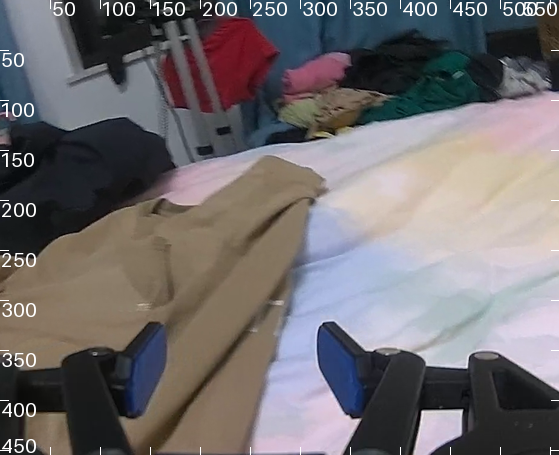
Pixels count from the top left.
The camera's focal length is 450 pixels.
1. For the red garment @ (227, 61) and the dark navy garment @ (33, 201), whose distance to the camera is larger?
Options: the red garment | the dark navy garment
the red garment
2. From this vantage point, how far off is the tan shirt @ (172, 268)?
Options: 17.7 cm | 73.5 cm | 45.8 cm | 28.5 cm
45.8 cm
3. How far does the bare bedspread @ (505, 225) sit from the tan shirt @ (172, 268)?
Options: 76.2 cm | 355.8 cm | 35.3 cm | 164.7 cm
35.3 cm
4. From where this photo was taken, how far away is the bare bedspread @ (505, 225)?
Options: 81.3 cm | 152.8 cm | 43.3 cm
43.3 cm
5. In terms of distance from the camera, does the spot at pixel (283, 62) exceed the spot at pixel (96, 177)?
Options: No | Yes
Yes
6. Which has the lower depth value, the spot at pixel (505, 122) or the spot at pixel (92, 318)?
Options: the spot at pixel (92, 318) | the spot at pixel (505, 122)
the spot at pixel (92, 318)
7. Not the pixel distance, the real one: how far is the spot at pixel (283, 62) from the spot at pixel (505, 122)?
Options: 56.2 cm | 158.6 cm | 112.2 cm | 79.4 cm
112.2 cm
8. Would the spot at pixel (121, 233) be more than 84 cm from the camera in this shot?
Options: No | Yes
No
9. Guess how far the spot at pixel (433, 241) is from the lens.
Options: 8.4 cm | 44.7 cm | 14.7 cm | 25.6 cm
44.7 cm
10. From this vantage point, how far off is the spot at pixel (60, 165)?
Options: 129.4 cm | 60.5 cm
60.5 cm
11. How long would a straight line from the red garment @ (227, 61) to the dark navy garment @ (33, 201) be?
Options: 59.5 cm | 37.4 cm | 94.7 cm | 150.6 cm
94.7 cm
